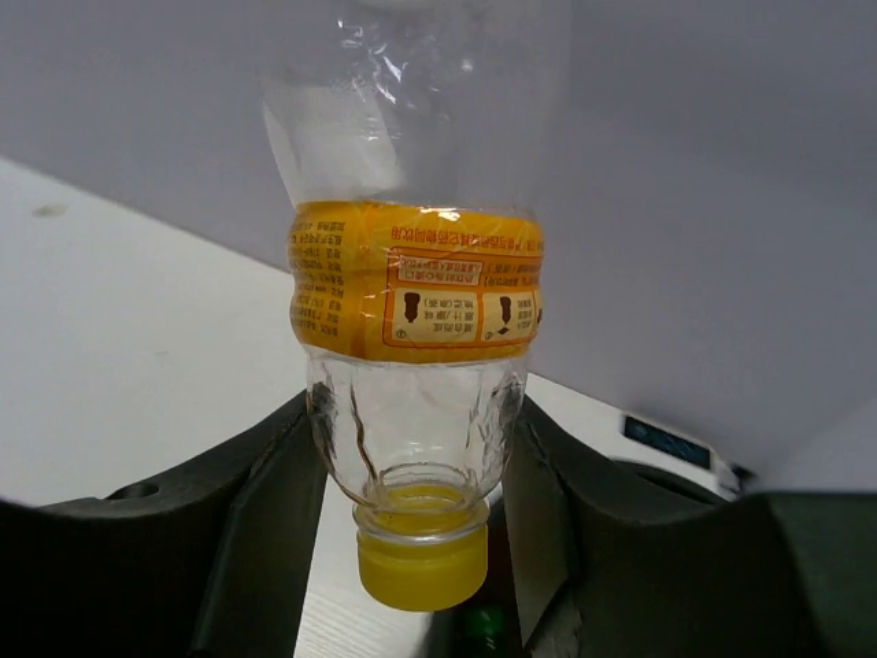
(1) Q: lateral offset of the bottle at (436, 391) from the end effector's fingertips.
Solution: right: 0.006m
